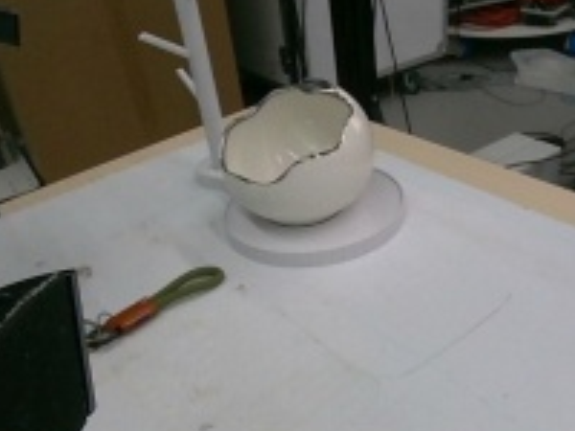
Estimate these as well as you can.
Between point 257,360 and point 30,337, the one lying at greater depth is point 257,360.
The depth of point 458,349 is 16.2 inches.
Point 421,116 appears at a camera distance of 99.4 inches.
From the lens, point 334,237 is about 20.7 inches away.
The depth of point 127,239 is 24.0 inches.
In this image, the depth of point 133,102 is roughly 66.7 inches.
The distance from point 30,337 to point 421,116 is 100.3 inches.
